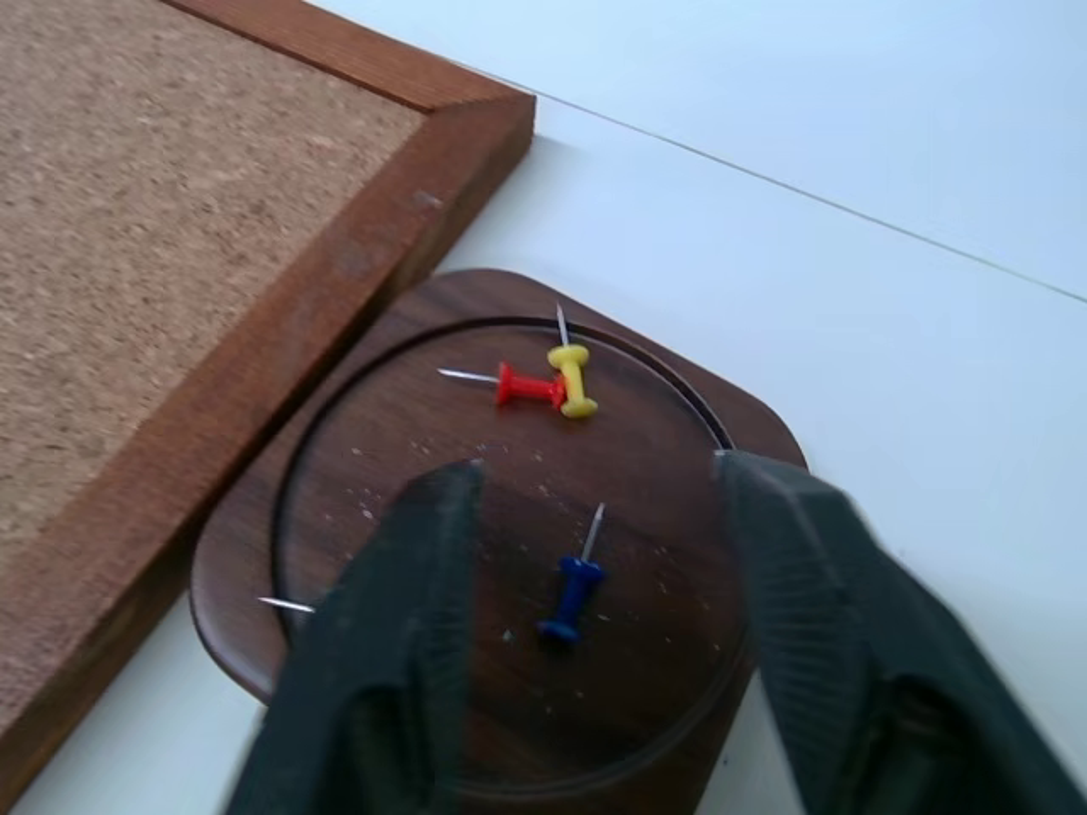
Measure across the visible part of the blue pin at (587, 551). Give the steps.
Actual size: about 2.4 cm
Edges: (557, 639), (604, 504)
Size in the image = sqrt((604 - 557)^2 + (639 - 504)^2) = 143 px
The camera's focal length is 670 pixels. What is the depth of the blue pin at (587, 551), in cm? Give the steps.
Depth = focal length * actual size / size in the image = 670 * 2.4 / 143 = 11.2 cm
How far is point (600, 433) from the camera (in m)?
0.124
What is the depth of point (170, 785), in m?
0.100
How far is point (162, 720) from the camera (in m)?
0.104
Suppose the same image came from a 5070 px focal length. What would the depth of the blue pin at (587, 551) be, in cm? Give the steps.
Depth = focal length * actual size / size in the image = 5070 * 2.4 / 143 = 85.1 cm
